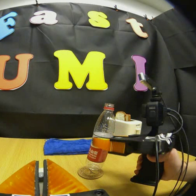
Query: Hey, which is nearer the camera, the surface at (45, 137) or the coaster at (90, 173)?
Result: the coaster at (90, 173)
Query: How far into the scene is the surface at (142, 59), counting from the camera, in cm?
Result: about 88.9 cm
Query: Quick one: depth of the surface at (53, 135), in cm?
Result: about 66.8 cm
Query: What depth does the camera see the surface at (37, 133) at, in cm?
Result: about 63.4 cm
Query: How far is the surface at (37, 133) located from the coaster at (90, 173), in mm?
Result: about 449 mm
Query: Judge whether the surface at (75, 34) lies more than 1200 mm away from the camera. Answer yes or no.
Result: no
